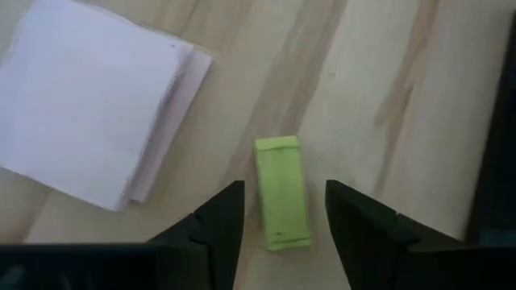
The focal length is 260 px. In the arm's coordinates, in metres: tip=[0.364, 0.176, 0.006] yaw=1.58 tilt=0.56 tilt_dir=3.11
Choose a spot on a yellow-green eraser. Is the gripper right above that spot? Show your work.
Yellow-green eraser: at (281, 192)
Where the gripper would land: (281, 190)
Gap right in the image: about 0.000 m
Gap up in the image: about 0.000 m
Image right, in the arm's axes = (cos(yaw), sin(yaw)) = (cos(1.58), sin(1.58)) = (-0.009, 1.000)
Image up, in the arm's axes = (-sin(yaw), cos(yaw)) = (-1.000, -0.009)
Move = gap right * image right + gap up * image up = 0.000 * (-0.009, 1.000) + 0.000 * (-1.000, -0.009) = (0.000, 0.000) m
Goal = tip + move = (0.364, 0.176) + (0.000, 0.000) = (0.364, 0.176) m
Length of the move = sqrt(0.000^2 + 0.000^2) = 0.000 m
Lined up (within 0.02 m)? 0.000 < 0.02, so yes
